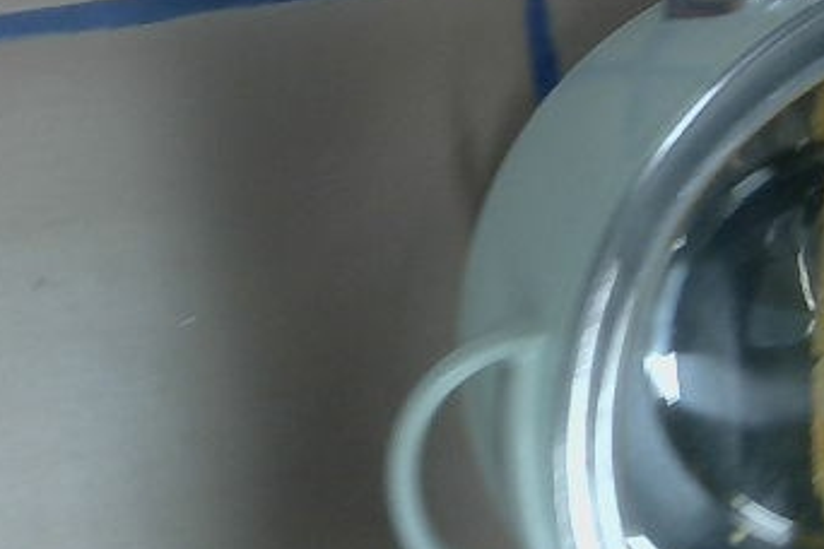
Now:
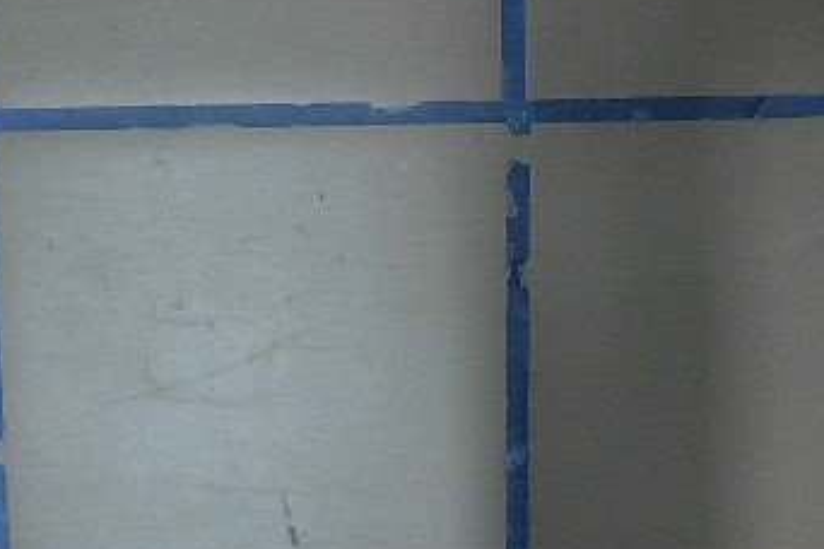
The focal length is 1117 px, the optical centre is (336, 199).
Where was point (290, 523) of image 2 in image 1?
out of view
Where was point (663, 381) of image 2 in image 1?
out of view
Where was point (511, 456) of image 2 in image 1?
out of view
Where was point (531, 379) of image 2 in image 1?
out of view
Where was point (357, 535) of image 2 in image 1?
out of view
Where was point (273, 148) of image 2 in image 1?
out of view
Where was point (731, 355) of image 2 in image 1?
out of view
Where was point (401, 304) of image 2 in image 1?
out of view
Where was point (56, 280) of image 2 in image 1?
out of view
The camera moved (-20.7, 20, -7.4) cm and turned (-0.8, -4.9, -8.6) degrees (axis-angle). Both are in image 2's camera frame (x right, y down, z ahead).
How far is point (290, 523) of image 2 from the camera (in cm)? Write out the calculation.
Match in image 1: out of view, so can't triangulate
Estimated depth ≈ 51.1 cm
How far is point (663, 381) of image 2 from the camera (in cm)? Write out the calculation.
Match in image 1: out of view, so can't triangulate
Estimated depth ≈ 49.3 cm
